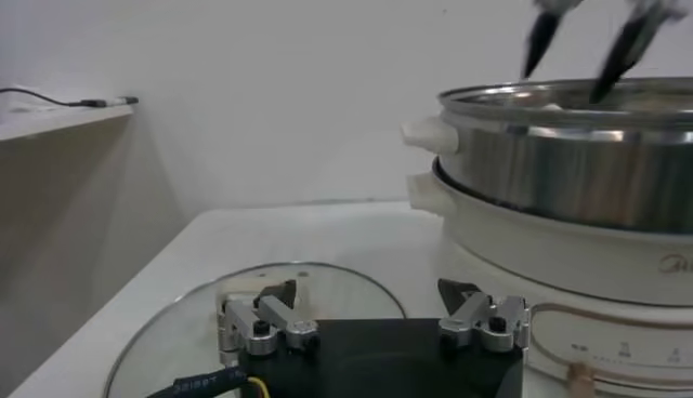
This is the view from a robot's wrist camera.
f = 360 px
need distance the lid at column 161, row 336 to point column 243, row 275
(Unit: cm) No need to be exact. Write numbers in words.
Twelve centimetres.
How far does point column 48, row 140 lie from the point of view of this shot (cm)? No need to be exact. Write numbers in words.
Sixty-five centimetres.
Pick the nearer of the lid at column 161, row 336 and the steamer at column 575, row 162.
The steamer.
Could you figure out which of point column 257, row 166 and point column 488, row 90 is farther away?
Point column 257, row 166.
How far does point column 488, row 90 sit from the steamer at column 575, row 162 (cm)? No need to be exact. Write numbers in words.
Twenty-four centimetres.
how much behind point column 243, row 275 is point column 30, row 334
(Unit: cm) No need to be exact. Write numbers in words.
Thirty-five centimetres.
